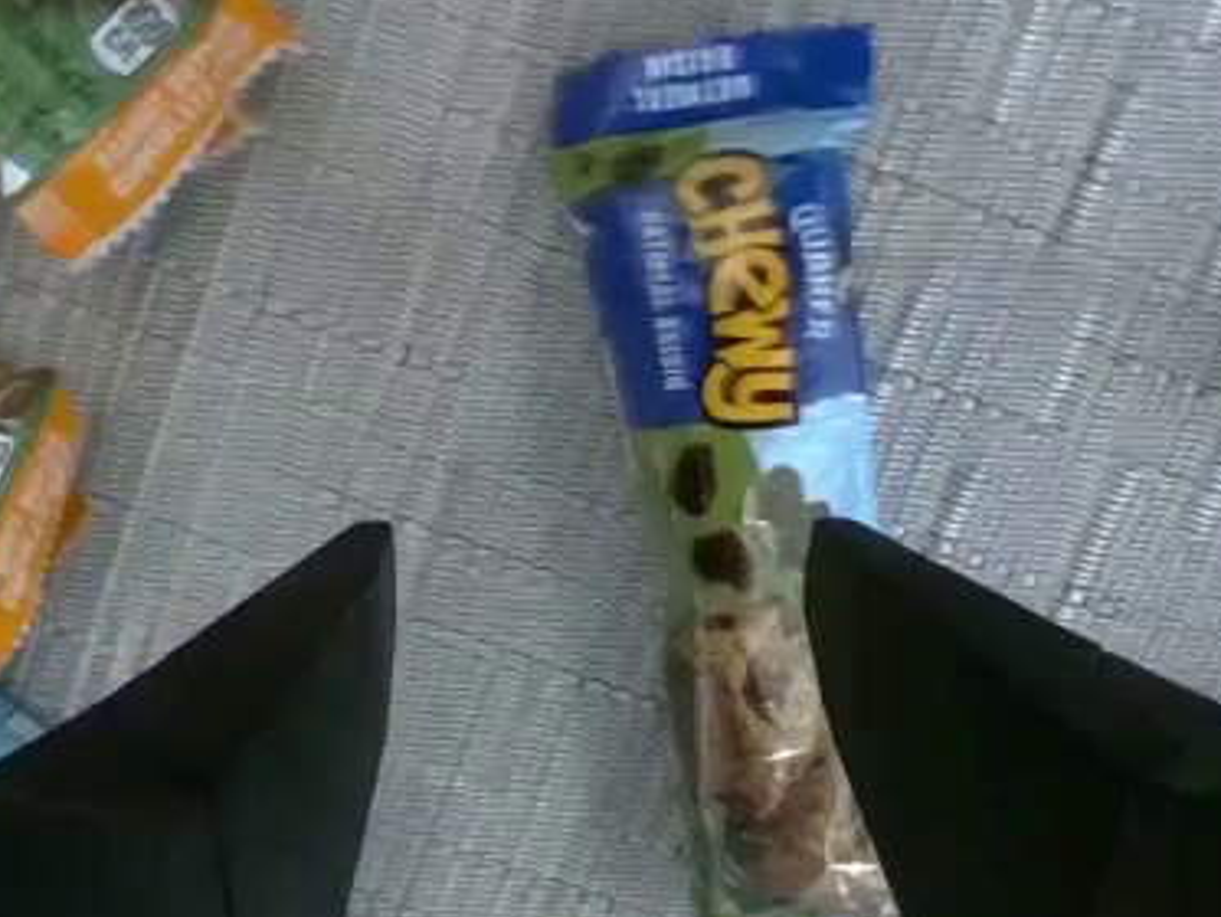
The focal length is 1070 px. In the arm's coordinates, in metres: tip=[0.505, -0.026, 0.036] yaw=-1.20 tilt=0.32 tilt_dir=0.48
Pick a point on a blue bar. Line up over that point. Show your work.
Blue bar: pixel (728, 496)
Where the gripper would land: (587, 498)
Offset right in the picture ≈ 0.017 m
Offset up in the picture ≈ 0.003 m
Picture right, in the arm's axes = (cos(yaw), sin(yaw)) = (cos(-1.20), sin(-1.20)) = (0.362, -0.932)
Picture up, in the arm's axes = (-sin(yaw), cos(yaw)) = (0.932, 0.362)
Move = offset right × picture right + offset up × picture up = 0.017 × (0.362, -0.932) + 0.003 × (0.932, 0.362) = (0.009, -0.015) m
Target = tip + move = (0.505, -0.026) + (0.009, -0.015) = (0.514, -0.041) m
Distance to move = √(0.009² + (-0.015)²) = 0.017 m
Already lined up (within 0.02 m)? 0.017 < 0.02, so yes
